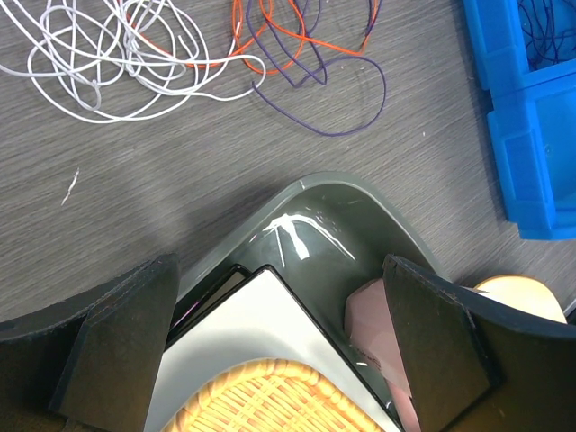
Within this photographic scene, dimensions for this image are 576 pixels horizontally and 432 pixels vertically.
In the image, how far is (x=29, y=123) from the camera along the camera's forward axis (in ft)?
0.71

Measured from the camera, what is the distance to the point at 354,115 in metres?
0.32

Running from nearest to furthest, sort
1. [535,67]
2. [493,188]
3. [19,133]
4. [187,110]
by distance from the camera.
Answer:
[19,133], [187,110], [493,188], [535,67]

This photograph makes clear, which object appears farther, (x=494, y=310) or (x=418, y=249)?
(x=418, y=249)

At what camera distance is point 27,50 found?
0.22 metres

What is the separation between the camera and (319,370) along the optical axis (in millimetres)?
259

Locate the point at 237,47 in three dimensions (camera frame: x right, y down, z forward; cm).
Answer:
(-4.0, -13.2, 27.3)

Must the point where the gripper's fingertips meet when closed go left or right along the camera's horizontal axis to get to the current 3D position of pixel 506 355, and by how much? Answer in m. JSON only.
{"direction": "right", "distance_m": 0.046}

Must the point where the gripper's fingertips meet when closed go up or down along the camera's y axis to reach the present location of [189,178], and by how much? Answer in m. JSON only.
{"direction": "up", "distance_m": 0.047}

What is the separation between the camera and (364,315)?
0.887 ft

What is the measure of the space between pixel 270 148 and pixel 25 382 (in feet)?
0.79

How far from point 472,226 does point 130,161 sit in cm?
34.0

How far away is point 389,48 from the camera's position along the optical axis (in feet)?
1.09

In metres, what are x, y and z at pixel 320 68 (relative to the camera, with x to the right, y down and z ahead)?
(0.027, -0.128, 0.302)

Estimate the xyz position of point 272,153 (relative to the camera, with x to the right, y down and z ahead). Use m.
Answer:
(-0.013, -0.052, 0.285)

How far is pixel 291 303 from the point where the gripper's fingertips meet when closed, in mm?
106

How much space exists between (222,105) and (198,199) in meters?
0.07

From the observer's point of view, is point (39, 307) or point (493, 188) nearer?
point (39, 307)

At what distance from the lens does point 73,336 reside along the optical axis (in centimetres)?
7.4

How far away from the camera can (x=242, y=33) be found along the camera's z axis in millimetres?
275

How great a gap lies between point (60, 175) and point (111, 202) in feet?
0.11

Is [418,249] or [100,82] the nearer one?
[100,82]

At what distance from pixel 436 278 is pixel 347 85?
0.24m

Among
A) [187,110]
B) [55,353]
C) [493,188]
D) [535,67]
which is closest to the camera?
[55,353]

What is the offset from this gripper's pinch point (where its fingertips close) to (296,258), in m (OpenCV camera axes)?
(0.010, 0.015, 0.139)

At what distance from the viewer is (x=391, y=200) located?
1.096ft

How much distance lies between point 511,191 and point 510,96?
98 millimetres
